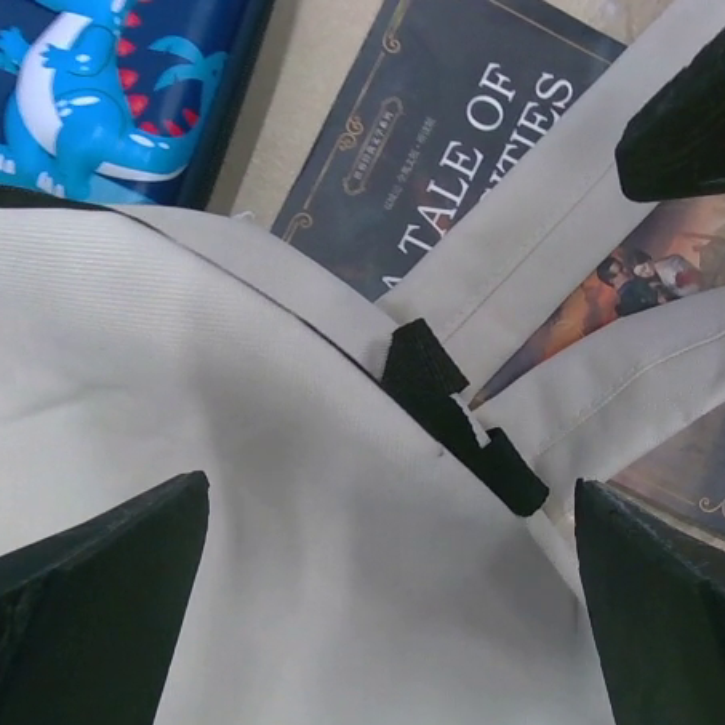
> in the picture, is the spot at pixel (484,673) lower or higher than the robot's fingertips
lower
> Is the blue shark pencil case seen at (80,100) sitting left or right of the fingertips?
left
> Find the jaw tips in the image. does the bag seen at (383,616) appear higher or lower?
lower
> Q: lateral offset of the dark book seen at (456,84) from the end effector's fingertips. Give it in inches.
right by 0.9 inches
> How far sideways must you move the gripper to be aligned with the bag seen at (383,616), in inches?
left by 0.1 inches
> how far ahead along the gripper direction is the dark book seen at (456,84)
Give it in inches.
6.0 inches
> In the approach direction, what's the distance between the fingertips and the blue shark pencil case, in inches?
4.8 inches
